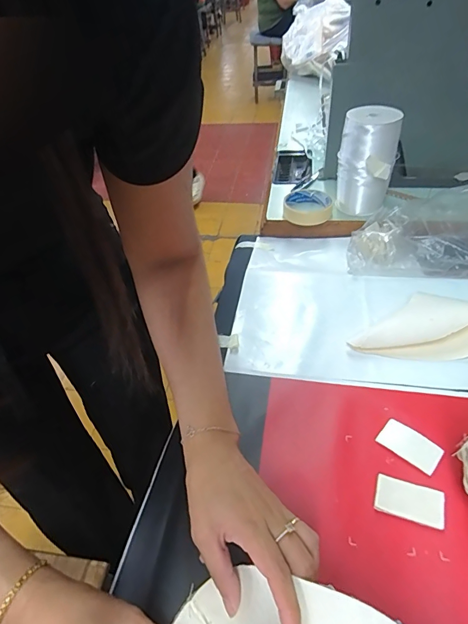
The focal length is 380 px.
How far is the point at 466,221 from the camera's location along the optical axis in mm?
613

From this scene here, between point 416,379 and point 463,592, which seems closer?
point 463,592

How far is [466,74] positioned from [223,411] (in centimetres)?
70.4

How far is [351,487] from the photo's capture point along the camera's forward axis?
0.360 metres

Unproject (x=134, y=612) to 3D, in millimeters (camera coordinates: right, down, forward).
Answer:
(-70, 211, 269)

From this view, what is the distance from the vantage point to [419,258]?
59.6 centimetres

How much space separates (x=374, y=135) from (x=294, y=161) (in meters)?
0.304

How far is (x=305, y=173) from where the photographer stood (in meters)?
0.856

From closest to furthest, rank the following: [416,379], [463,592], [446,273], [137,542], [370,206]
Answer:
[463,592]
[137,542]
[416,379]
[446,273]
[370,206]

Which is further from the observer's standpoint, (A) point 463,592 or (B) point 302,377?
(B) point 302,377

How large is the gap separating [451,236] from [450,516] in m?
0.411

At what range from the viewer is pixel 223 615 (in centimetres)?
29.1

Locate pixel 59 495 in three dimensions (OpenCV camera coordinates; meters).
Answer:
(-0.295, 0.310, 0.649)

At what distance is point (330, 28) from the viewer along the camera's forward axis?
3.694 feet

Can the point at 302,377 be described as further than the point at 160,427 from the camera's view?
No

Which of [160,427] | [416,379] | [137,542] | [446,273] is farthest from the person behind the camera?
[160,427]

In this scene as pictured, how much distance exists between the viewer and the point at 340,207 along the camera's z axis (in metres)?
0.675

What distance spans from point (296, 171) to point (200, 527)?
0.754m

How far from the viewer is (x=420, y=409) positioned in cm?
41.4

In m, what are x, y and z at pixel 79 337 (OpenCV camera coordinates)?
(-0.205, 0.033, 0.511)

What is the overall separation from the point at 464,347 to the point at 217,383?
0.300 meters

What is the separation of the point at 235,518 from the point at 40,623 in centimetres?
14.4

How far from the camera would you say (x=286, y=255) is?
2.179ft
